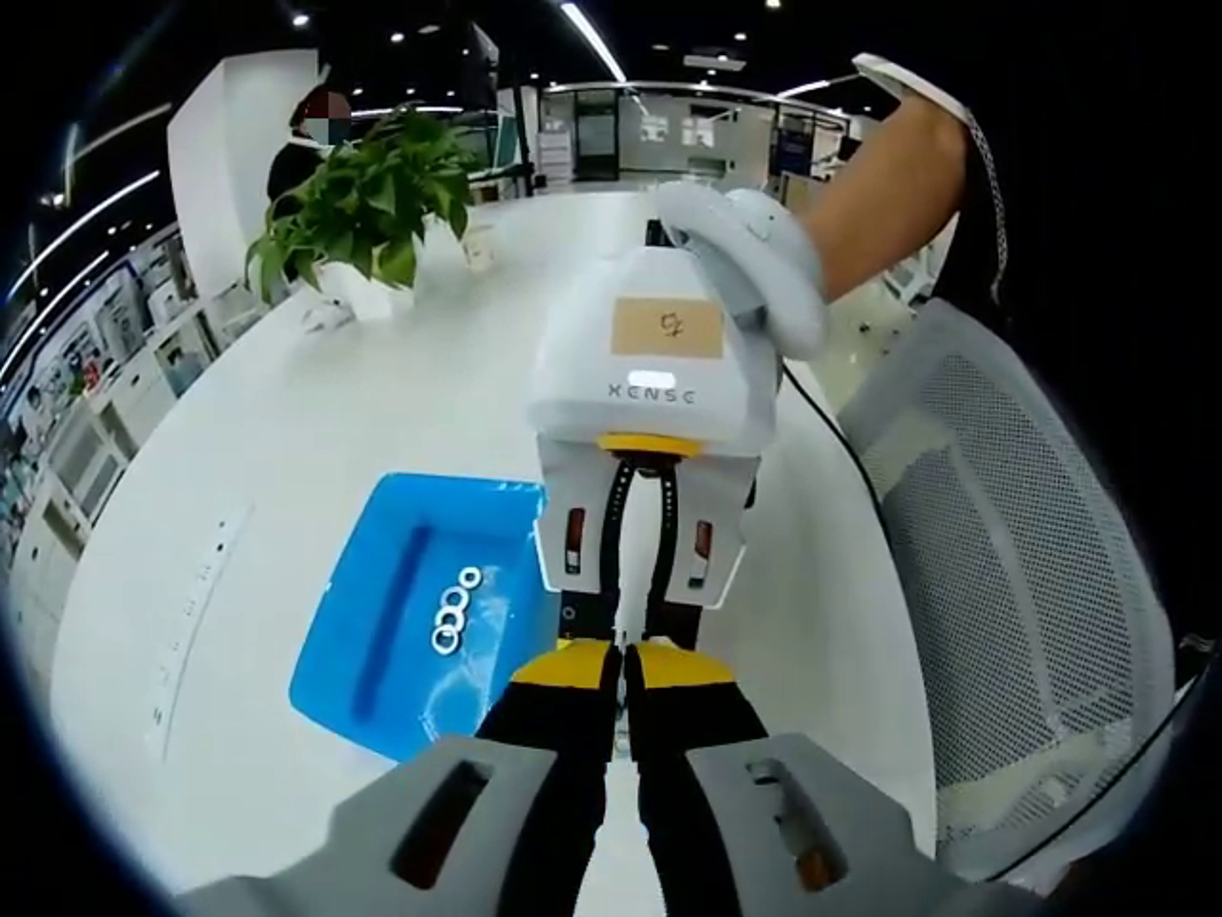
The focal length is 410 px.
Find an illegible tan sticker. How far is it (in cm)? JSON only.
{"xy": [652, 325], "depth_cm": 9.0}
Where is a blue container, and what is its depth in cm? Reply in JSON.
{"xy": [375, 682], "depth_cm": 18.6}
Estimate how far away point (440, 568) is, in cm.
24.8
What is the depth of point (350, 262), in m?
0.385
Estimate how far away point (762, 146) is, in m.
4.011
